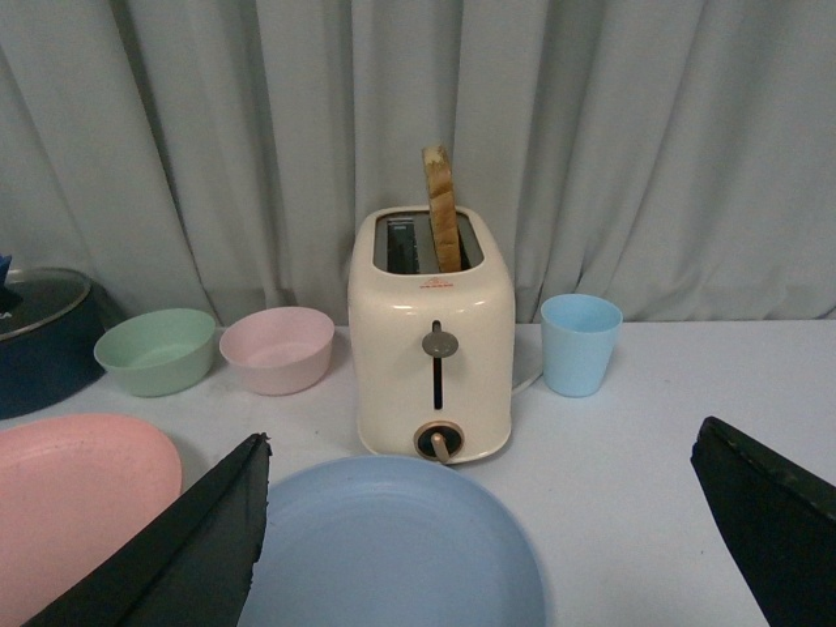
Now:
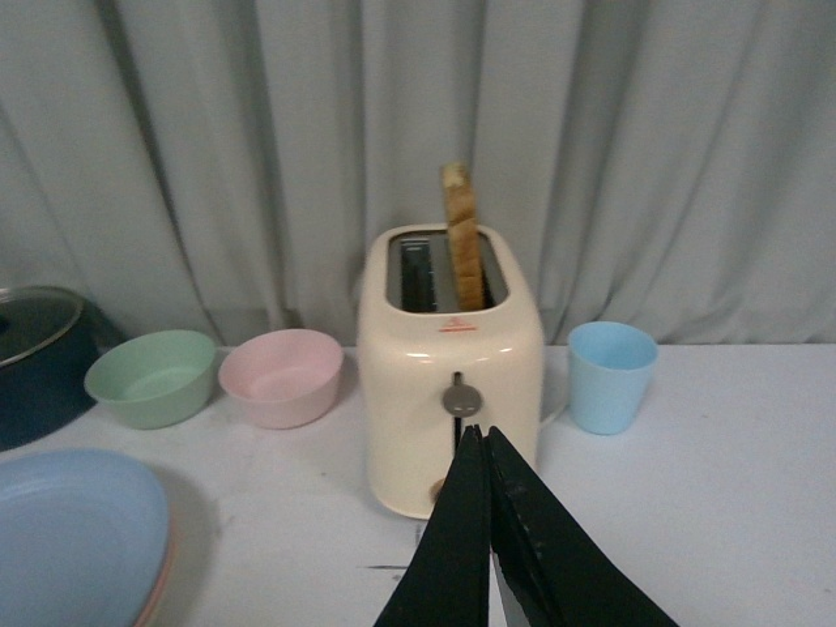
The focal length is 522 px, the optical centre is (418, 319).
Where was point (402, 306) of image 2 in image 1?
[388, 269]
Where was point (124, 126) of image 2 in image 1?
[134, 114]
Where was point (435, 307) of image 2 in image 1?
[418, 272]
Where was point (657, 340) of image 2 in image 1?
[626, 315]
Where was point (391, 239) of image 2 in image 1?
[378, 218]
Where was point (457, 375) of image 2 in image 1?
[436, 323]
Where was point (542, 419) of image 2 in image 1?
[518, 384]
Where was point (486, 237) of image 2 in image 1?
[465, 215]
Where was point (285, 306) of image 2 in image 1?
[280, 286]
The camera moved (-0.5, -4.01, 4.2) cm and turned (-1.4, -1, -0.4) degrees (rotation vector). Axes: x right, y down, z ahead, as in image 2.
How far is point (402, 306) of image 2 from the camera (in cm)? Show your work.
In image 1: (388, 269)
Lens distortion: small
Corrected for the turn = (388, 269) rotated by (1.4, 1, 0.4) degrees = (397, 256)
Shift in y = 256 - 306 = -50 px
Pixels from centre = 256 - 319 = -63 px
Depth = (focal length × move down - pixels from centre × move ahead) / shift = (522 × (-4.01) - (-63) × 4.2) / (-50) = (-2093.22 - (-264.6)) / (-50) = -1828.62 / (-50) = 36.6 cm
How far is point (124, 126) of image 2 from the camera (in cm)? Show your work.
In image 1: (134, 114)
Lens distortion: small
Corrected for the turn = (134, 114) rotated by (1.4, 1, 0.4) degrees = (144, 99)
Shift in y = 99 - 126 = -27 px
Pixels from centre = 99 - 319 = -220 px
Depth = (focal length × move down - pixels from centre × move ahead) / shift = (522 × (-4.01) - (-220) × 4.2) / (-27) = (-2093.22 - (-924)) / (-27) = -1169.22 / (-27) = 43.3 cm
